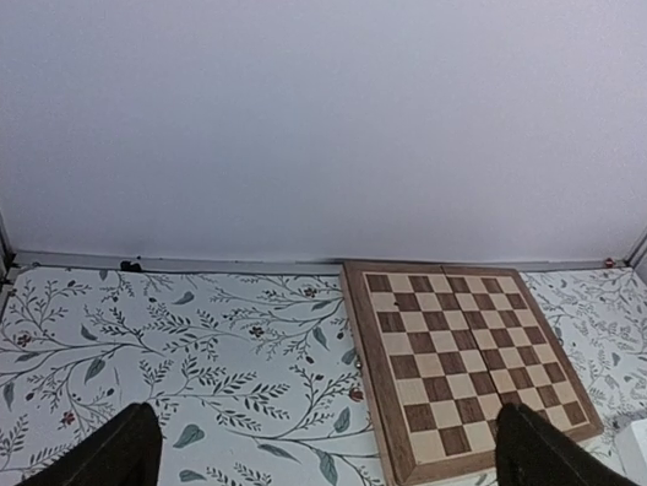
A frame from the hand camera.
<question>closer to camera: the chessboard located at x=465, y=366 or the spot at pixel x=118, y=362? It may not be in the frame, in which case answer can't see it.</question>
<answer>The spot at pixel x=118, y=362.</answer>
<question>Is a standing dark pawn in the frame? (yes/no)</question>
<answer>No.</answer>
